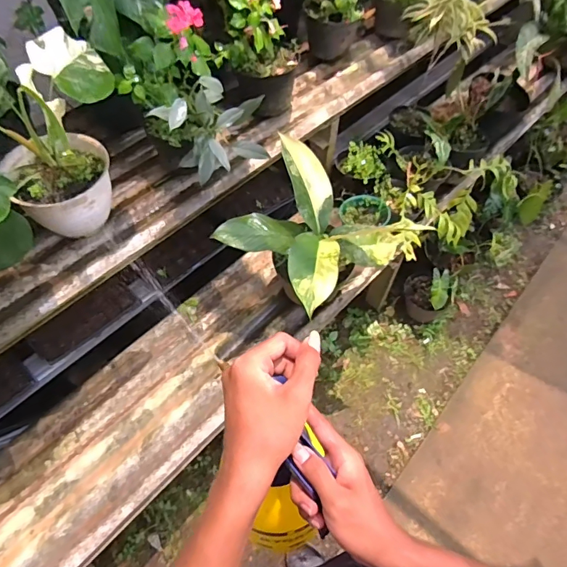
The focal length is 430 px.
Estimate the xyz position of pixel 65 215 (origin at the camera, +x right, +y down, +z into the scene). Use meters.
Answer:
(-0.438, -0.135, 0.898)

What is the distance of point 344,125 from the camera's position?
1.765 m

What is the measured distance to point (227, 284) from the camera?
130.6 centimetres

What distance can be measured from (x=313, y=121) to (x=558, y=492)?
4.692 feet

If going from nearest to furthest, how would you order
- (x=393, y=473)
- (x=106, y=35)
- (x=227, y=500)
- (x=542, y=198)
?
(x=227, y=500) < (x=106, y=35) < (x=393, y=473) < (x=542, y=198)

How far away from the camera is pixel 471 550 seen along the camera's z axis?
1284 mm

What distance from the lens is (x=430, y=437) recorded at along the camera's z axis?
1.487 metres

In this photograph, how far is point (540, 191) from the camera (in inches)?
81.45

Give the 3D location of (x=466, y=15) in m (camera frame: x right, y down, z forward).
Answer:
(0.527, -0.763, 1.282)

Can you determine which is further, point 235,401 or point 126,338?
point 126,338

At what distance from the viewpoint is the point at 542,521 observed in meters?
1.328

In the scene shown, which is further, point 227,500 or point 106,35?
point 106,35

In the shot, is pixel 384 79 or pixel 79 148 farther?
pixel 384 79

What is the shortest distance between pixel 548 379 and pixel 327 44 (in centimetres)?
142.7

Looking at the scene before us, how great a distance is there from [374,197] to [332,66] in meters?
0.451

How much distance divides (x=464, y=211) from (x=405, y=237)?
11.55 inches

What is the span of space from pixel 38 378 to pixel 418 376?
1.240 m

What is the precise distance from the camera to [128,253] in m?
0.981

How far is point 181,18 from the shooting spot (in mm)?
882

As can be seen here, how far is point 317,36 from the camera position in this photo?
1394 mm

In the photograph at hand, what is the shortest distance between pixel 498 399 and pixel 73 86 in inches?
62.63

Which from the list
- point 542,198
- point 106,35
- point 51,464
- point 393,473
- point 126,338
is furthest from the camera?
point 542,198

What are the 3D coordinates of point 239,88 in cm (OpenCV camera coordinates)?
(-12.1, -53.4, 124.0)
